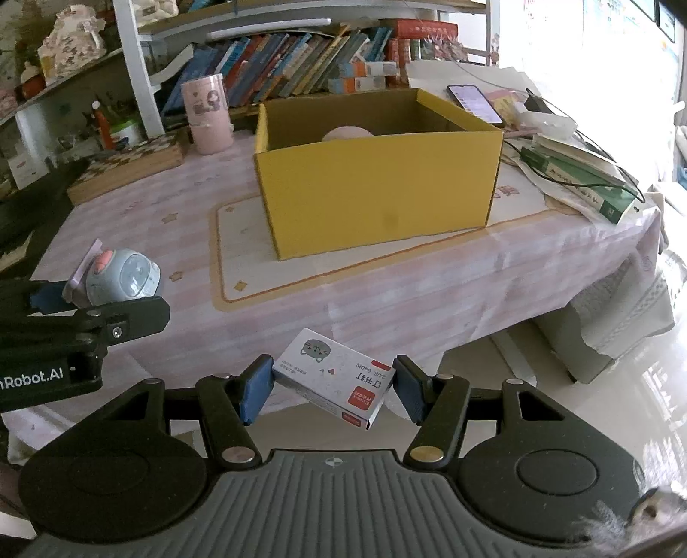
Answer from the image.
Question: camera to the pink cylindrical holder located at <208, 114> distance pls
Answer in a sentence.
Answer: The camera is separated from the pink cylindrical holder located at <208, 114> by 525 millimeters.

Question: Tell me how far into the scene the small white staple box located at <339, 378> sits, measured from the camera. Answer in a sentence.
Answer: As far as I can tell, the small white staple box located at <339, 378> is 131 millimeters from the camera.

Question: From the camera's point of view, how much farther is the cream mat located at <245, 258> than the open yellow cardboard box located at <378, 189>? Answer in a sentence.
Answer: The camera's distance to the cream mat located at <245, 258> is greater than its distance to the open yellow cardboard box located at <378, 189> by 51 millimeters.

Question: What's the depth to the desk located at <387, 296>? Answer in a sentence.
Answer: Measured from the camera, the desk located at <387, 296> is 300 millimeters away.

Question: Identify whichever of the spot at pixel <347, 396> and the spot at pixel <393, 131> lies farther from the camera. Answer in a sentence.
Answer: Of the spot at pixel <347, 396> and the spot at pixel <393, 131>, the more distant from the viewpoint is the spot at pixel <393, 131>.

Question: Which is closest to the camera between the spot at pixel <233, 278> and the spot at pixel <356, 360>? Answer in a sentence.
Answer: Of the spot at pixel <356, 360> and the spot at pixel <233, 278>, the one nearer the lens is the spot at pixel <356, 360>.

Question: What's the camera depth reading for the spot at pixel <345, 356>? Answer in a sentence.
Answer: The picture puts the spot at pixel <345, 356> at a depth of 139 millimeters.

